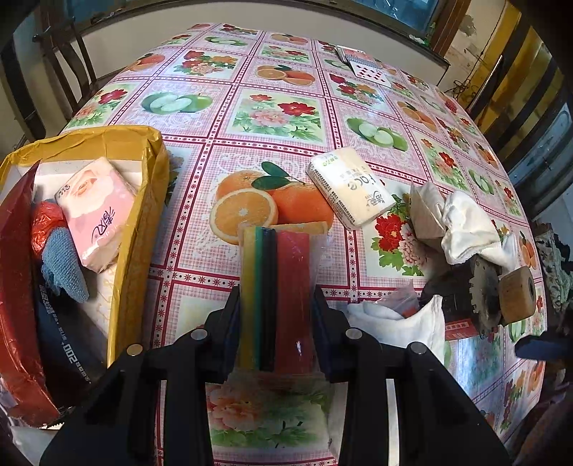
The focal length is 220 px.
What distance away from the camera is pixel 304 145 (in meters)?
0.20

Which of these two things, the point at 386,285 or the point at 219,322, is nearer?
the point at 219,322

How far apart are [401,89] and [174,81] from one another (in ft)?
1.48

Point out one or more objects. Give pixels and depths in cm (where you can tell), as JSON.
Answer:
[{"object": "pink tissue pack", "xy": [97, 212], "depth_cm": 10.5}, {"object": "blue cloth", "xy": [63, 265]}, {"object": "yellow-taped box", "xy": [143, 215], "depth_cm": 10.3}]

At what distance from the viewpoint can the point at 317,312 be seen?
0.10m

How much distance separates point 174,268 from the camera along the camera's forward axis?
13.1 cm

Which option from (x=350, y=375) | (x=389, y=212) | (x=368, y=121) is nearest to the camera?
(x=350, y=375)

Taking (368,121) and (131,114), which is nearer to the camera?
(131,114)

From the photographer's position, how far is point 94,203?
0.11 m

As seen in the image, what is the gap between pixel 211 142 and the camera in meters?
0.18

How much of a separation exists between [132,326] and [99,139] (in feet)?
0.47

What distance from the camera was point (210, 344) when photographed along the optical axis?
7.4 centimetres

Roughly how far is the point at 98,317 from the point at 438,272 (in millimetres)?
271

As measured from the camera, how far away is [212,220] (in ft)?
0.49

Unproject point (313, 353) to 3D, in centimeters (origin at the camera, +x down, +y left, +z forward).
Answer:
(5.9, -1.9, 9.8)

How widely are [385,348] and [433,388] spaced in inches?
1.03

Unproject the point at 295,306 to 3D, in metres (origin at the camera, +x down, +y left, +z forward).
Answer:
(0.036, -0.010, 0.107)

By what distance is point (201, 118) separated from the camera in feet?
0.64
